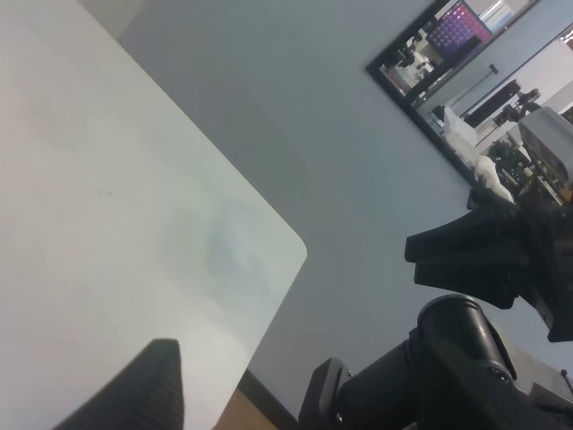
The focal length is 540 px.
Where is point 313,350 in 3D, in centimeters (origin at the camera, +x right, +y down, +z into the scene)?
(6.6, 31.6, 125.0)

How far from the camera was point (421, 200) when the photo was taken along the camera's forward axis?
113.5cm

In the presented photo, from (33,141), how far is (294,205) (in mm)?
769

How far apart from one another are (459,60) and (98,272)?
2.826 feet

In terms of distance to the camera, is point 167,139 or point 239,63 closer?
point 167,139

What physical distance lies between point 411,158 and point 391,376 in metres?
0.73

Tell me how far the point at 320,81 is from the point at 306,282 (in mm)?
438

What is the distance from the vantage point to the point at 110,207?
1.536 feet

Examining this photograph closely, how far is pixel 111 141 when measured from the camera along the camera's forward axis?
1.728 ft

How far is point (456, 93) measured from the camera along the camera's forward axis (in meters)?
1.07

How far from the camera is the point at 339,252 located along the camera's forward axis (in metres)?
1.19

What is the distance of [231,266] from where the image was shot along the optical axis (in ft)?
1.75

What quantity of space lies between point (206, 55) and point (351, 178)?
389mm

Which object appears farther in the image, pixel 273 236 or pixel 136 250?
pixel 273 236

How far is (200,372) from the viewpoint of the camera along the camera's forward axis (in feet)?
1.39

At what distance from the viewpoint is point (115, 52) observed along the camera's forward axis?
63.4 cm

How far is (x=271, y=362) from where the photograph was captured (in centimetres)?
128.8

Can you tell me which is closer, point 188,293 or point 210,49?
point 188,293

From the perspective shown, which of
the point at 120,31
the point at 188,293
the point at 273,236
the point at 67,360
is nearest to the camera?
the point at 67,360

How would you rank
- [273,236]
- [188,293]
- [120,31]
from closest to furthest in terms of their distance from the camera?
[188,293] → [273,236] → [120,31]

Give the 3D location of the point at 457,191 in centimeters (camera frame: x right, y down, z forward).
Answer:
(35.3, -4.4, 111.9)

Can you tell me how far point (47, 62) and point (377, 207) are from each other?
0.77m

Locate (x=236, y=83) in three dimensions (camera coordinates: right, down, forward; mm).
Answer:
(-99, -264, 1118)
